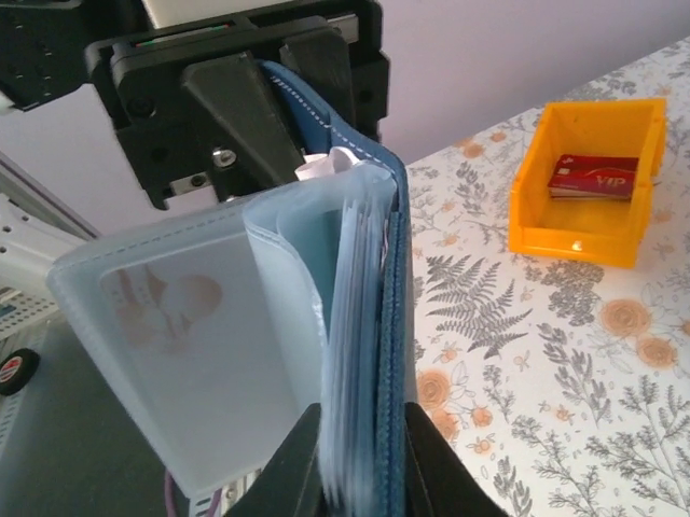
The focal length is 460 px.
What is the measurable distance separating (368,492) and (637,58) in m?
0.808

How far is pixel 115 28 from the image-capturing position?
0.702 ft

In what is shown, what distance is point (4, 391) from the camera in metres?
0.741

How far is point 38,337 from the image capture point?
32.37 inches

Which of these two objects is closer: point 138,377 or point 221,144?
point 138,377

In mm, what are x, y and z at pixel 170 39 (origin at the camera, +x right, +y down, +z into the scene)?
(-55, -69, 147)

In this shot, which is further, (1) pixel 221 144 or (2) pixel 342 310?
(1) pixel 221 144

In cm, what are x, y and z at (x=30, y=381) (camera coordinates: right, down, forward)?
(-50.3, 19.8, 75.0)

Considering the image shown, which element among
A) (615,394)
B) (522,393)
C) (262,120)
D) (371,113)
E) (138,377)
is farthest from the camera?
(522,393)

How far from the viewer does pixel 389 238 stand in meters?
0.084

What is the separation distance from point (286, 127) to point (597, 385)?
0.386 m

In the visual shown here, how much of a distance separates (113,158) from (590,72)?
70.2 centimetres

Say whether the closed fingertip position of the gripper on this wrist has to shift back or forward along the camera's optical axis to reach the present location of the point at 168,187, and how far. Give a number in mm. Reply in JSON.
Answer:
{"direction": "forward", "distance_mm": 81}

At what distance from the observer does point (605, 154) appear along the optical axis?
0.522m

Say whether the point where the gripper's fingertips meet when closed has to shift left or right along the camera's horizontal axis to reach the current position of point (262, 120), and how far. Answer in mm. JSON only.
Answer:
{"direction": "left", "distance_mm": 28}

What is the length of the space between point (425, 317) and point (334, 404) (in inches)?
18.09

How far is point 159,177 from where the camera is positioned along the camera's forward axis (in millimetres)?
171

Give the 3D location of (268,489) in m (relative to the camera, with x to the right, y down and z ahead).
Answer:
(-0.010, 0.030, 0.060)

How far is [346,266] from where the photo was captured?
3.16 inches

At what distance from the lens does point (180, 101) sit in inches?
5.82

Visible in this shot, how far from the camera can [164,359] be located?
0.362 feet

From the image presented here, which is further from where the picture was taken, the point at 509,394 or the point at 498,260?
the point at 498,260

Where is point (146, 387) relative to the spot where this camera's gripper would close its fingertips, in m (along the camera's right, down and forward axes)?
(-0.052, -0.004, 0.016)

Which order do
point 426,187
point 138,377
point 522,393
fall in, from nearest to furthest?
point 138,377
point 522,393
point 426,187

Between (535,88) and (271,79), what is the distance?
0.650 meters

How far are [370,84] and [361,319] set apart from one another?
14.2 cm

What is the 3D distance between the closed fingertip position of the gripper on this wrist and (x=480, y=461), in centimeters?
35.7
